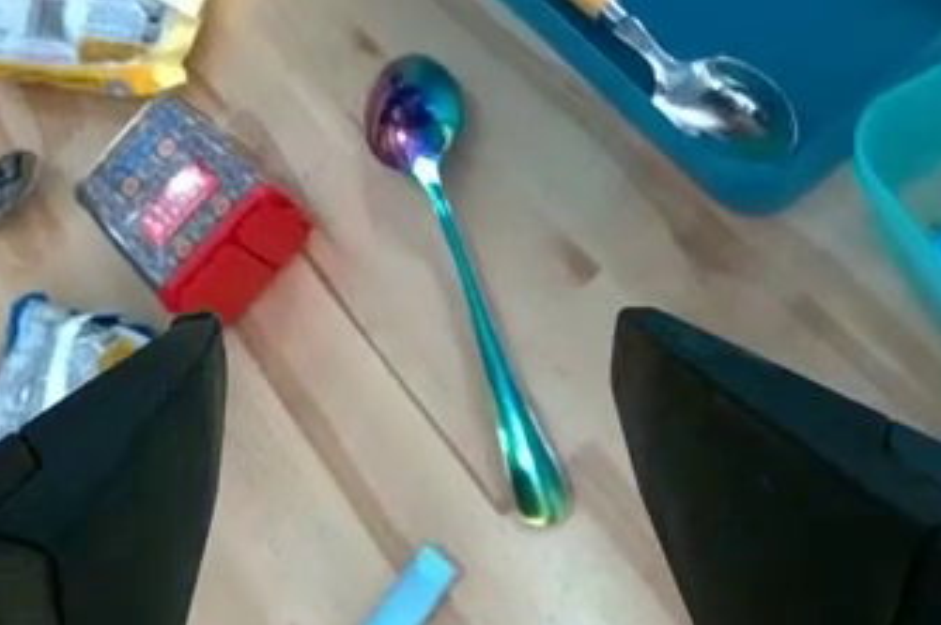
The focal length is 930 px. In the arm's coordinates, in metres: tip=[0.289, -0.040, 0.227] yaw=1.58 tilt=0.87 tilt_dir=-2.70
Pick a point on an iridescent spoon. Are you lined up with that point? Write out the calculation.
Iridescent spoon: at (418, 102)
Going straight down, the gripper lands at: (701, 516)
Gap right in the picture ≈ -0.086 m
Gap up in the picture ≈ 0.163 m
Picture right, in the arm's axes = (cos(yaw), sin(yaw)) = (cos(1.58), sin(1.58)) = (-0.009, 1.000)
Picture up, in the arm's axes = (-sin(yaw), cos(yaw)) = (-1.000, -0.009)
Move = gap right × picture right + gap up × picture up = -0.086 × (-0.009, 1.000) + 0.163 × (-1.000, -0.009) = (-0.162, -0.087) m
Goal = tip + move = (0.289, -0.040) + (-0.162, -0.087) = (0.127, -0.127) m
Length of the move = √((-0.162)² + (-0.087)²) = 0.184 m
Lined up (within 0.02 m)? 0.184 ≥ 0.02, so no
